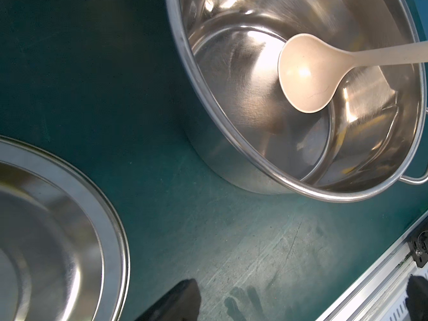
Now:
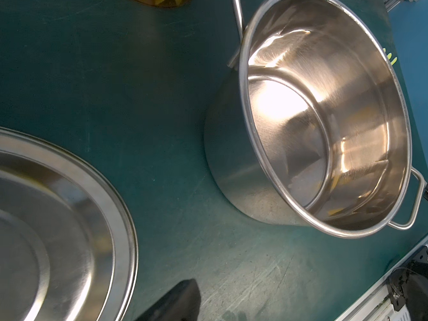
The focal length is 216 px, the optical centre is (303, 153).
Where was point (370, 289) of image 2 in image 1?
[389, 250]
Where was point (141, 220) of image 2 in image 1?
[124, 207]
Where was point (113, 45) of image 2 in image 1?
[49, 12]
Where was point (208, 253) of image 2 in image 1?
[205, 232]
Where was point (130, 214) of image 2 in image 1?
[110, 202]
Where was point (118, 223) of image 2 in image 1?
[97, 213]
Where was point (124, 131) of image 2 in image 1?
[85, 113]
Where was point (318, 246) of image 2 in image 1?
[328, 211]
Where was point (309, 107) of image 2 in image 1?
hidden
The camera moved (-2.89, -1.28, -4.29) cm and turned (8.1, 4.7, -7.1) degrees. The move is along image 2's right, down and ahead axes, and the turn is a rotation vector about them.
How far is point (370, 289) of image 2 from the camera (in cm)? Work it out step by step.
In image 1: (389, 250)
Lens distortion: small, but non-square pixels can throw off triangulation
Depth ≈ 45.1 cm
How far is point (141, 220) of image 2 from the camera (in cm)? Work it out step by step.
In image 1: (124, 207)
Lens distortion: small, but non-square pixels can throw off triangulation
Depth ≈ 24.7 cm
